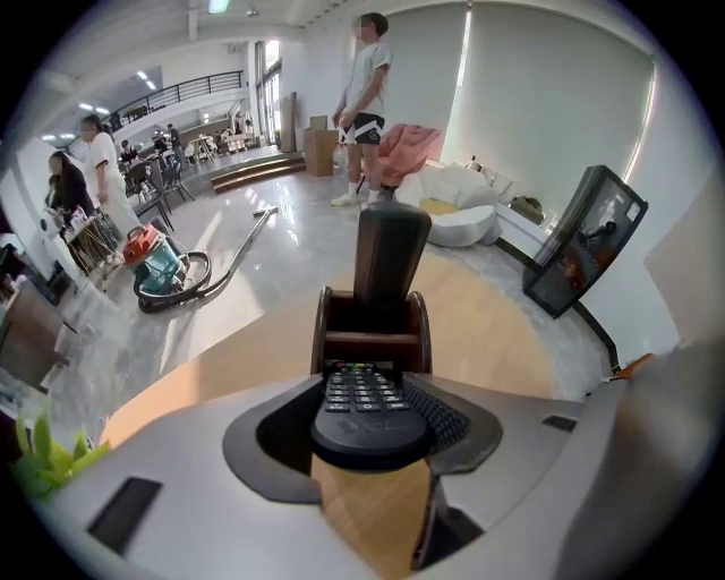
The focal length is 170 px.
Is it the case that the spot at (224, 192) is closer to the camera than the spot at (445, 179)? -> no
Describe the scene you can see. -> A gripper is over a round wooden table, with a black remote between its jaws and a brown holder just beyond it. Behind the table is a bright, open room with a grey floor, a vacuum cleaner, a white rounded chair and a tilted-looking dark screen. A few people are standing around, and there are steps and a railed upper level in the background.
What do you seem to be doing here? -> Handling a remote control at a holder, either putting it in or taking it out.
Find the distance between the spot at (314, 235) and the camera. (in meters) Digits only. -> 1.27
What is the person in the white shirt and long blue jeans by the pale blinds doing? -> The person by the blinds is wearing dark shorts with white trim, not long jeans, and is just standing there.
